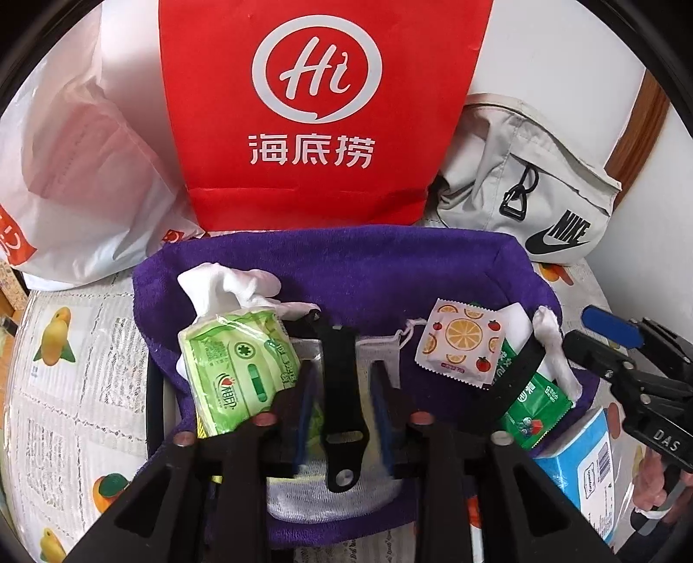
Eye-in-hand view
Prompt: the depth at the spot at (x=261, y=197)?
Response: It's 21.3 centimeters away.

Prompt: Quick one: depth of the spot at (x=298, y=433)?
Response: Close to 7.3 centimeters.

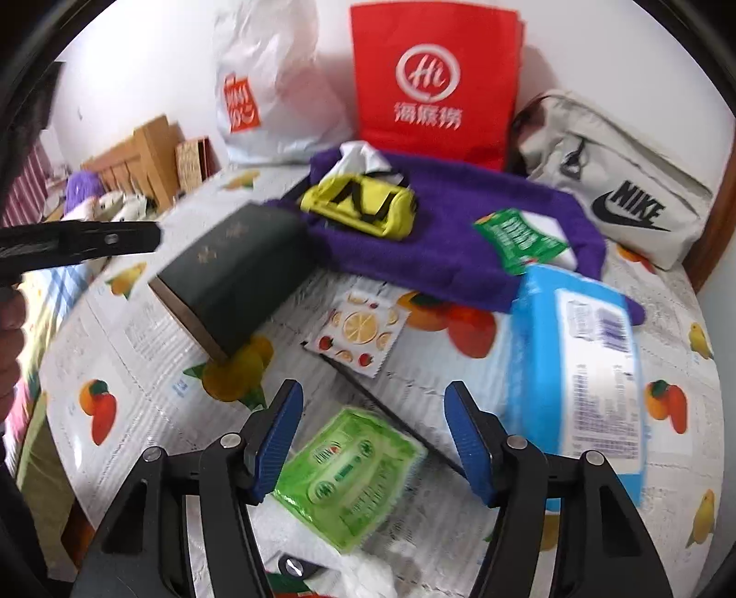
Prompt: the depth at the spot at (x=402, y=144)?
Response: It's 37.1 centimeters away.

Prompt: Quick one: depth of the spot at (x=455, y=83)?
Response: Close to 26.6 centimeters.

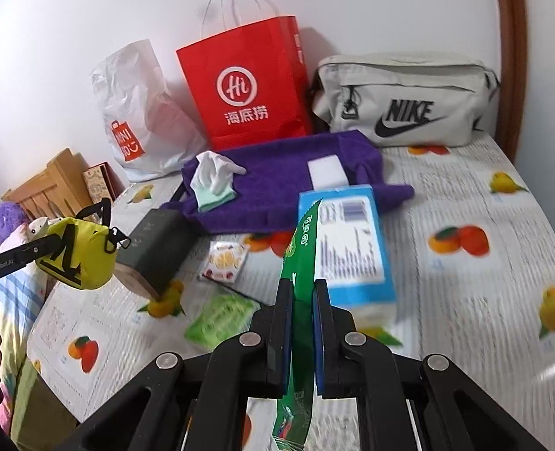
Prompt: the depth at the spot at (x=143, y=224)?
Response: It's 37.0 centimeters away.

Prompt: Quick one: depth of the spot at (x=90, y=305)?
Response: Close to 35.9 centimeters.

